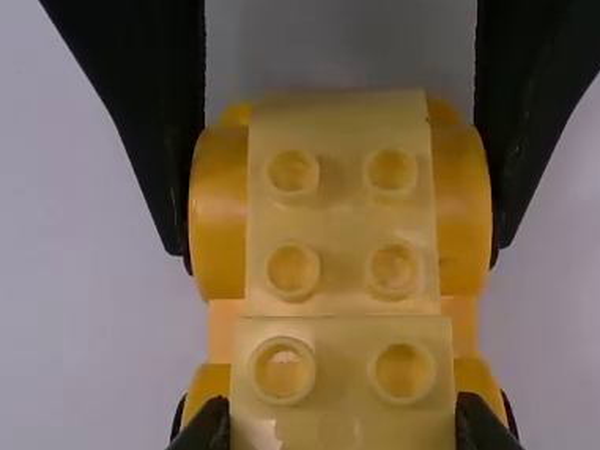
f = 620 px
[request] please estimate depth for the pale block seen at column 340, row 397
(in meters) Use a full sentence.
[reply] The photo places the pale block seen at column 340, row 397 at a depth of 0.086 metres.
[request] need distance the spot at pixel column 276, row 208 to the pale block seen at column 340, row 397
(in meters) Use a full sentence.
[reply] Measured point to point, the spot at pixel column 276, row 208 and the pale block seen at column 340, row 397 are 0.032 metres apart.
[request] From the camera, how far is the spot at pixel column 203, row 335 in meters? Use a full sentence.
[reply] The spot at pixel column 203, row 335 sits 0.137 metres from the camera.
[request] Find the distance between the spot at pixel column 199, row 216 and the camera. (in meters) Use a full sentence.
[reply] The camera's distance to the spot at pixel column 199, row 216 comes out to 0.110 metres.
